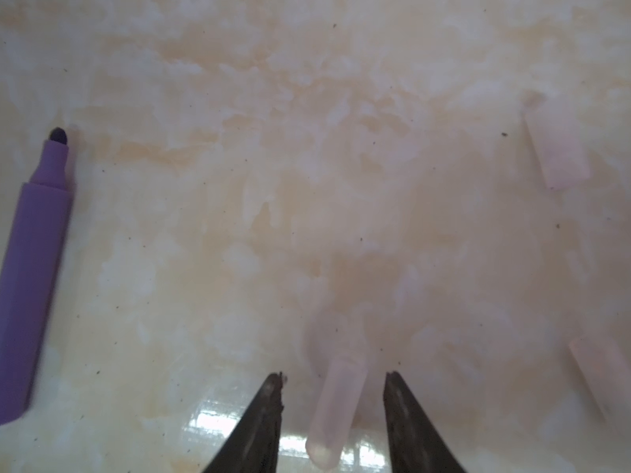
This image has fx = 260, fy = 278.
Centering the claw on the purple pen near (x=36, y=243) means moving it 0.13 m to the left and 0.03 m up.
Only counting the approach direction, the purple pen near (x=36, y=243) is forward of the fingertip plane by 0.04 m.
